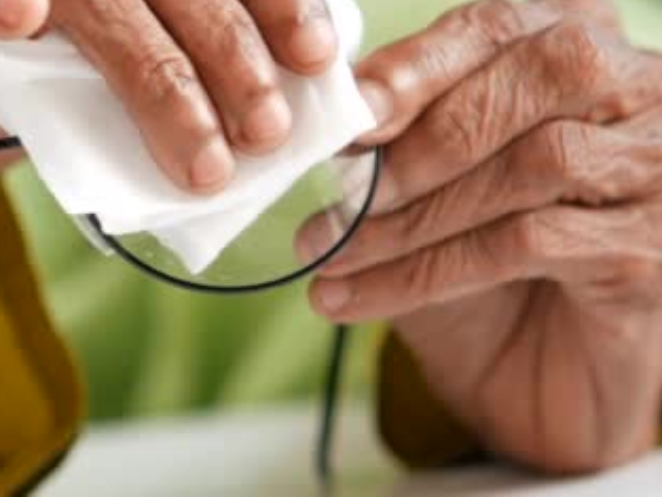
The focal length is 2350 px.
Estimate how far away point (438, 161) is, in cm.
43.7
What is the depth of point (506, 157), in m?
0.447
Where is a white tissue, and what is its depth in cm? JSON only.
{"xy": [119, 151], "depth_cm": 39.9}
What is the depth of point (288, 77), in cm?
40.4
